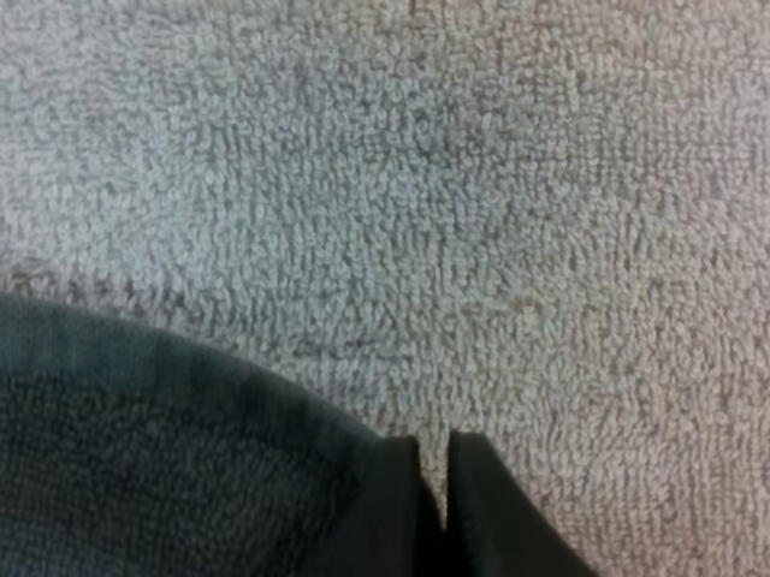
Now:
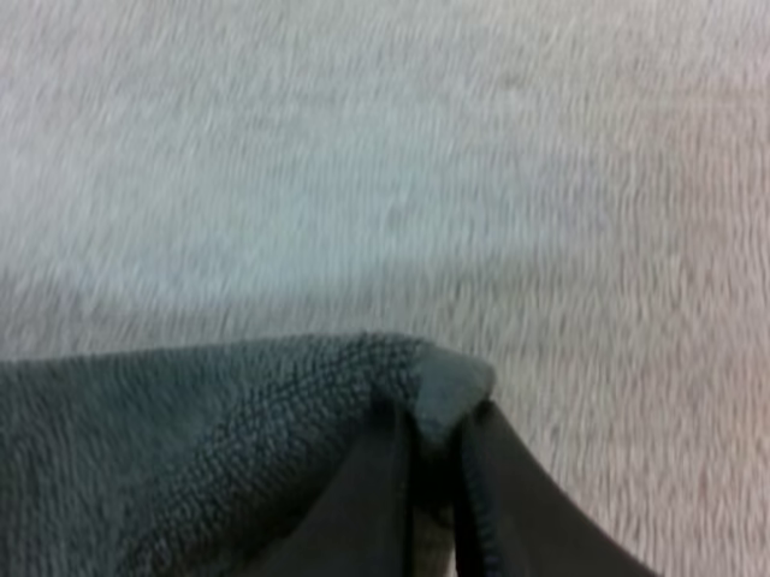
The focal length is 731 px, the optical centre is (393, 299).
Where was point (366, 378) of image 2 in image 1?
moved
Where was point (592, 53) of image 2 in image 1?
out of view
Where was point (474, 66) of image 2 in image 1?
out of view
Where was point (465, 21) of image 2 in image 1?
out of view
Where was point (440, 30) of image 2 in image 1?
out of view
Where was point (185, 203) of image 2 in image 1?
out of view
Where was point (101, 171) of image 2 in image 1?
out of view
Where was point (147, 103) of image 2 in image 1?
out of view
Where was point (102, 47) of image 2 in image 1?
out of view
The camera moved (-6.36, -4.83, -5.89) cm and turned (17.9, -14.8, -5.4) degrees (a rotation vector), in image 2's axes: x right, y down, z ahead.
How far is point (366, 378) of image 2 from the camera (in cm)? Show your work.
In image 1: it moved, so can't triangulate
Depth by eye ≈ 12.8 cm
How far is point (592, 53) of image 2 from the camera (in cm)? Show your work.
In image 1: out of view, so can't triangulate
Depth by eye ≈ 23.2 cm
